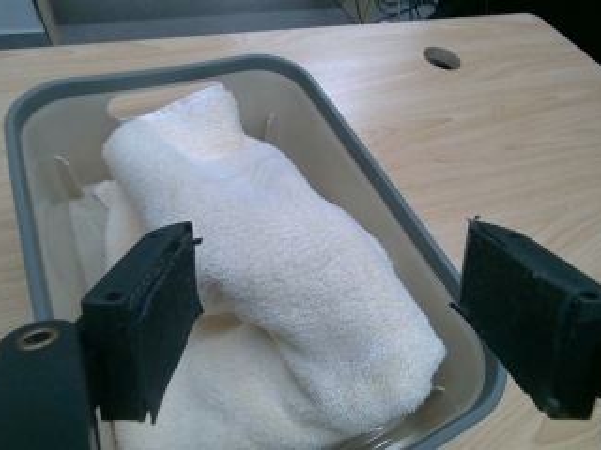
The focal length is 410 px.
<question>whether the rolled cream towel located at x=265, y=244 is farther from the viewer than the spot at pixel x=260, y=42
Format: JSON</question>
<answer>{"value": false}</answer>
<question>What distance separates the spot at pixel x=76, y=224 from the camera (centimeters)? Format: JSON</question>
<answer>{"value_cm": 28.2}</answer>
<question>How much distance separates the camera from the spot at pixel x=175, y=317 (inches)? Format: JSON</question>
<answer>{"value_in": 3.3}</answer>
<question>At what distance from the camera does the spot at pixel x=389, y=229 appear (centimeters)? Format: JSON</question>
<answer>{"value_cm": 24.8}</answer>
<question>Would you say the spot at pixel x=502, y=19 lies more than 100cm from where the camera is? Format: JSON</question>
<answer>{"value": false}</answer>
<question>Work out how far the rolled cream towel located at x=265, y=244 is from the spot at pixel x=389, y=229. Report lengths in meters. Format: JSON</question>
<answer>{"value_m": 0.101}</answer>
